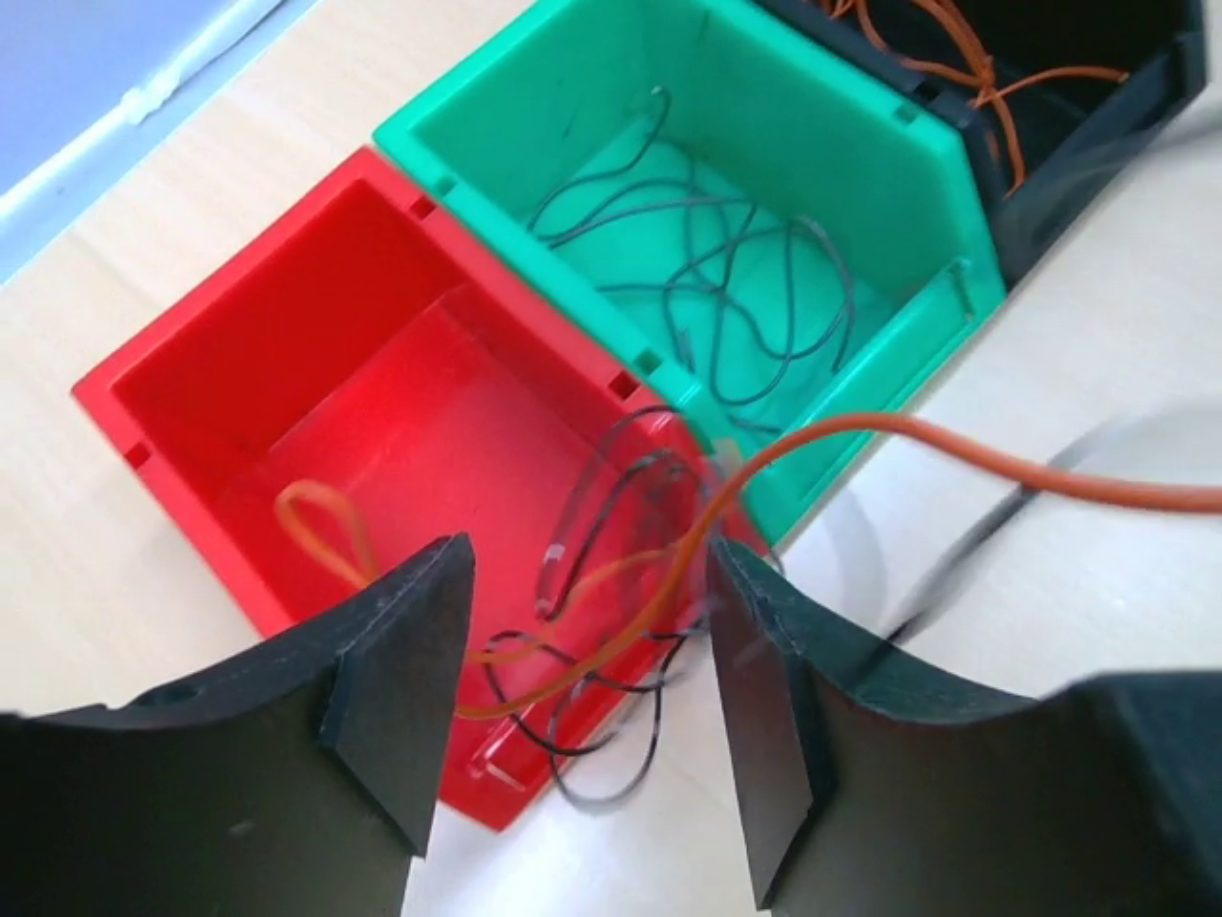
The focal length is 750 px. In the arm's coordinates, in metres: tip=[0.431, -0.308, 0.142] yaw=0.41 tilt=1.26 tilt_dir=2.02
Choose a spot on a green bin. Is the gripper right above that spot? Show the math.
Green bin: pixel (760, 119)
Where the gripper would land: (627, 619)
Gap right in the picture ≈ 0.051 m
Gap up in the picture ≈ 0.173 m
Picture right, in the arm's axes = (cos(yaw), sin(yaw)) = (cos(0.41), sin(0.41)) = (0.917, 0.399)
Picture up, in the arm's axes = (-sin(yaw), cos(yaw)) = (-0.399, 0.917)
Move = gap right · picture right + gap up · picture up = 0.051 · (0.917, 0.399) + 0.173 · (-0.399, 0.917) = (-0.022, 0.179) m
Goal = tip + move = (0.431, -0.308) + (-0.022, 0.179) = (0.409, -0.129) m
Distance to move = √((-0.022)² + 0.179²) = 0.180 m
Lined up (within 0.02 m)? 0.180 ≥ 0.02, so no
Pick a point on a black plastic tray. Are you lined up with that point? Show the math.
Black plastic tray: pixel (1152, 39)
Where the gripper would land: (627, 619)
Gap right in the picture ≈ 0.196 m
Gap up in the picture ≈ 0.205 m
Picture right, in the arm's axes = (cos(yaw), sin(yaw)) = (cos(0.41), sin(0.41)) = (0.917, 0.399)
Picture up, in the arm's axes = (-sin(yaw), cos(yaw)) = (-0.399, 0.917)
Move = gap right · picture right + gap up · picture up = 0.196 · (0.917, 0.399) + 0.205 · (-0.399, 0.917) = (0.098, 0.266) m
Goal = tip + move = (0.431, -0.308) + (0.098, 0.266) = (0.529, -0.042) m
Distance to move = √(0.098² + 0.266²) = 0.283 m
Lined up (within 0.02 m)? 0.283 ≥ 0.02, so no
